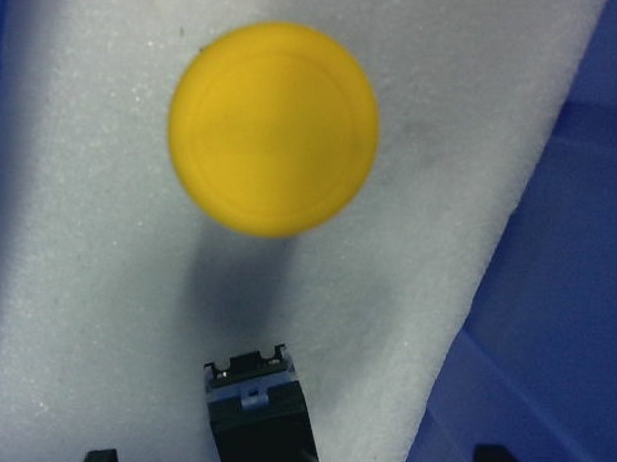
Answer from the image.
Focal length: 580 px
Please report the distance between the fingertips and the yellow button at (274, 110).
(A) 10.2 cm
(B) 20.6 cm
(A) 10.2 cm
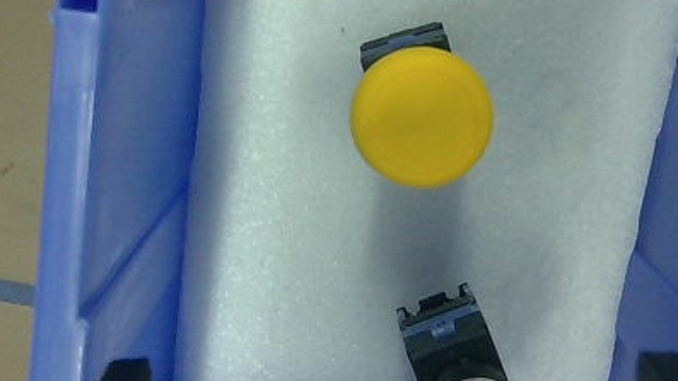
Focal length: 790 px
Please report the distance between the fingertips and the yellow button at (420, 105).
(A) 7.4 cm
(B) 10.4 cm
(A) 7.4 cm
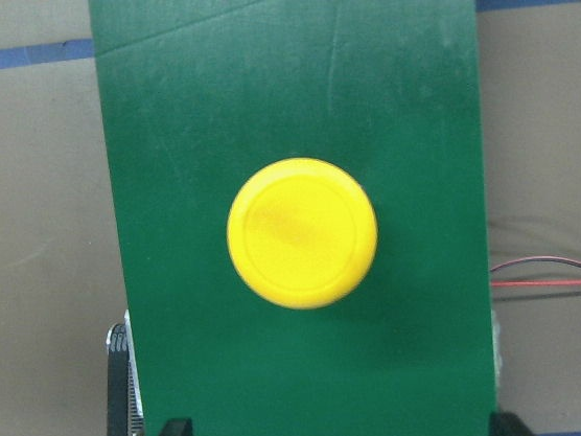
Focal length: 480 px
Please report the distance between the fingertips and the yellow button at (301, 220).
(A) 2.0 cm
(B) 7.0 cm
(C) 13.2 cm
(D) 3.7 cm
(B) 7.0 cm
